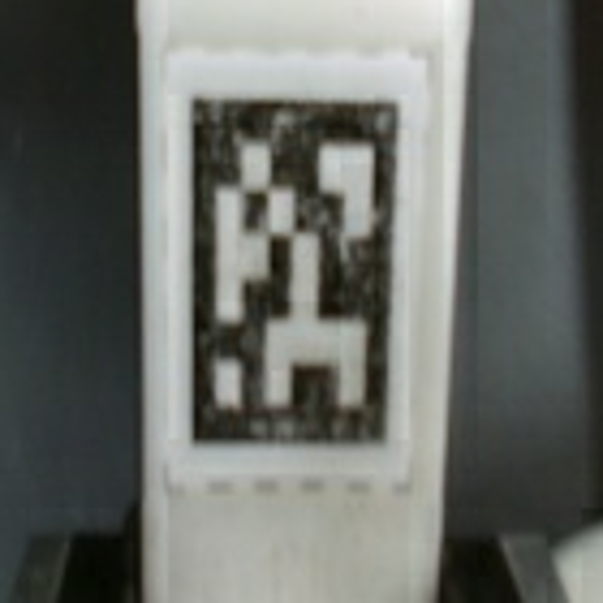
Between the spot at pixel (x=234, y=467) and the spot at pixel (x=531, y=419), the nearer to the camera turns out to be the spot at pixel (x=234, y=467).
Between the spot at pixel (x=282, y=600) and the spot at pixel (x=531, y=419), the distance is eight centimetres.
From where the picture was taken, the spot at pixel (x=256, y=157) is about seven centimetres away.
